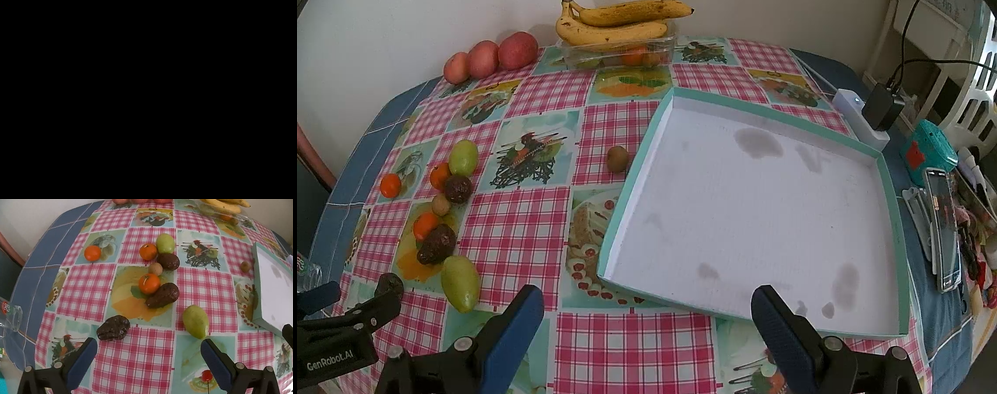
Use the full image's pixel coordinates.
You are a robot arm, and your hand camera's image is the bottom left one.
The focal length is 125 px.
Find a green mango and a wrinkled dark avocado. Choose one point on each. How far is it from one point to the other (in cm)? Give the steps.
Green mango: pixel (195, 321), depth ≈ 16.3 cm
Wrinkled dark avocado: pixel (113, 331), depth ≈ 17.1 cm
Offset across the image ≈ 11.7 cm
Depth offset = 17.1 − 16.3 = 0.8 cm
Straight-line distance = √(offset across the image² + depth offset²) = √(11.7² + 0.8²) = 11.7 cm
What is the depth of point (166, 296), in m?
0.184
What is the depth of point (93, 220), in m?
0.318
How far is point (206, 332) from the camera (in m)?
0.161
